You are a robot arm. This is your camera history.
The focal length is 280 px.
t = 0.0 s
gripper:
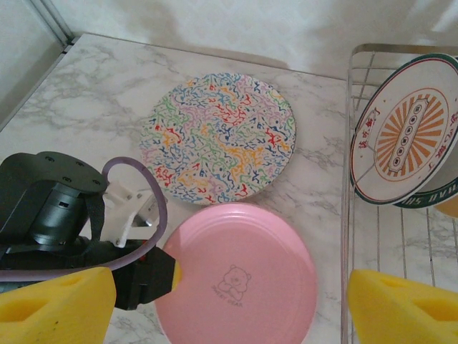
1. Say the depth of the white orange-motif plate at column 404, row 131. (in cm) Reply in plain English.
Looks like 33.3 centimeters.
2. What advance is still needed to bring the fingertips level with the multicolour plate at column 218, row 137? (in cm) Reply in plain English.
The multicolour plate at column 218, row 137 is 37.5 centimeters ahead.
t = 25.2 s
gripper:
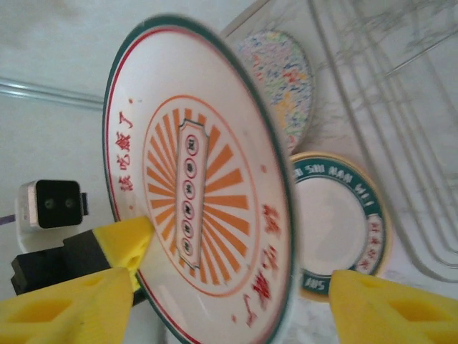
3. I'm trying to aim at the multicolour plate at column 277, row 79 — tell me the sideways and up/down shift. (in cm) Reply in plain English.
7.4 centimeters to the right and 2.2 centimeters up, roughly.
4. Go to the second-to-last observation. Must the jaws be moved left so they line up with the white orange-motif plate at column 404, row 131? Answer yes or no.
No.
